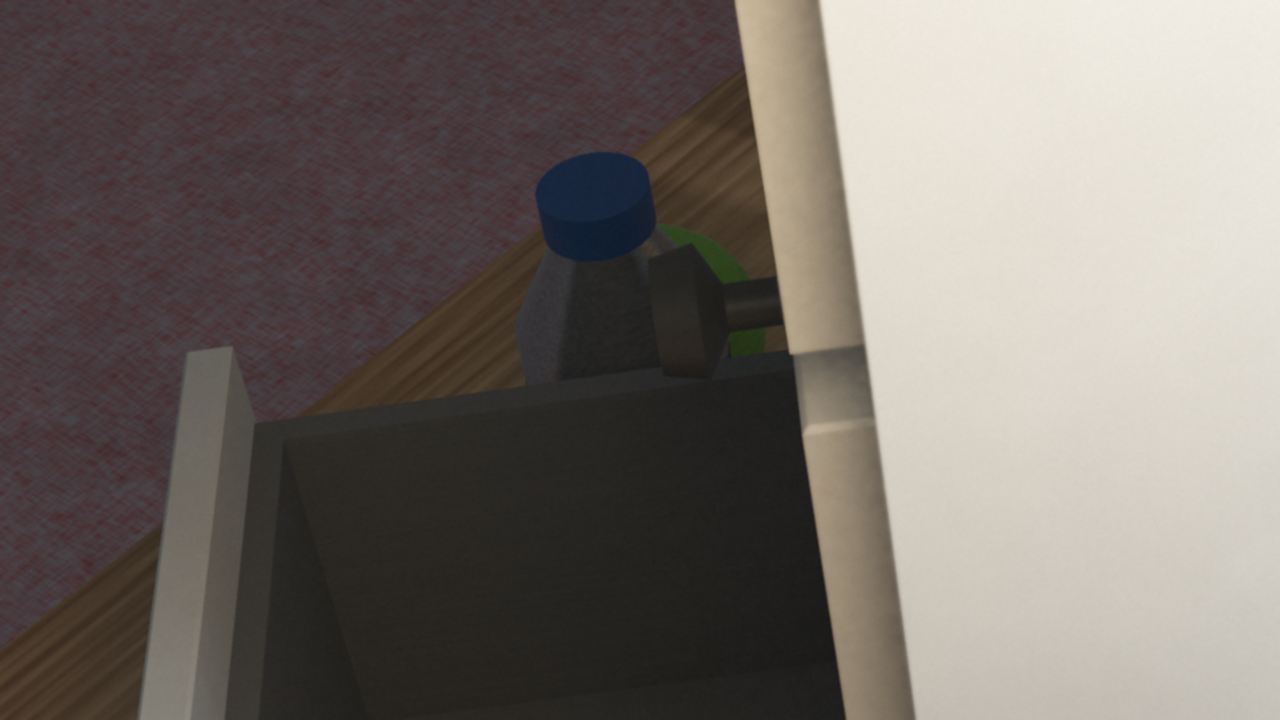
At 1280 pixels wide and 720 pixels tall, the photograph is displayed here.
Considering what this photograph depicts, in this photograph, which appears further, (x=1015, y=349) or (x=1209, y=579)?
(x=1209, y=579)

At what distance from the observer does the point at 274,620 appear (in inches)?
27.81

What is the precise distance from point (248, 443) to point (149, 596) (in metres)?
0.162

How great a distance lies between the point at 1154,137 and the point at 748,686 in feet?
1.365

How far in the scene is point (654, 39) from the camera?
7.381ft

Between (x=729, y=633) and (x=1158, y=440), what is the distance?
364 millimetres

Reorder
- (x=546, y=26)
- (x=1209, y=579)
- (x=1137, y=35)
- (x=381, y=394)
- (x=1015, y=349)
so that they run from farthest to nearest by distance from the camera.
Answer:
1. (x=546, y=26)
2. (x=381, y=394)
3. (x=1209, y=579)
4. (x=1015, y=349)
5. (x=1137, y=35)

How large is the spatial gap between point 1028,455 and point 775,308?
14.9 centimetres

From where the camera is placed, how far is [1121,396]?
436mm

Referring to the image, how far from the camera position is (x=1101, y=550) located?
0.456 metres

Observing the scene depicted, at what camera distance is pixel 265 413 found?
6.487ft

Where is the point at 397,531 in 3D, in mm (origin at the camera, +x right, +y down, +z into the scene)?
(-63, 44, 769)

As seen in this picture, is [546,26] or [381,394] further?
[546,26]

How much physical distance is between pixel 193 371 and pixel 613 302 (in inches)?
4.38

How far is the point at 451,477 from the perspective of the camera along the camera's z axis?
0.758 metres

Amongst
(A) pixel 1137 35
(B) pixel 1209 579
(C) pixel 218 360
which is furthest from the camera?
(C) pixel 218 360

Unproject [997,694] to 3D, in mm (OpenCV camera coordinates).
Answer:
(57, 54, 475)

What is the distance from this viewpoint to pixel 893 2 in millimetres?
391

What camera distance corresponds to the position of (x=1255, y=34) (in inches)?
15.61

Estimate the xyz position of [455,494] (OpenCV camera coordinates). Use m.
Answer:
(-0.047, 0.034, 0.762)

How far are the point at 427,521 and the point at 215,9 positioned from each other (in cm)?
166.7

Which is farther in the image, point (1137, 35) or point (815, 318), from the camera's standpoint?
point (815, 318)

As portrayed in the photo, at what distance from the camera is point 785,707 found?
795mm
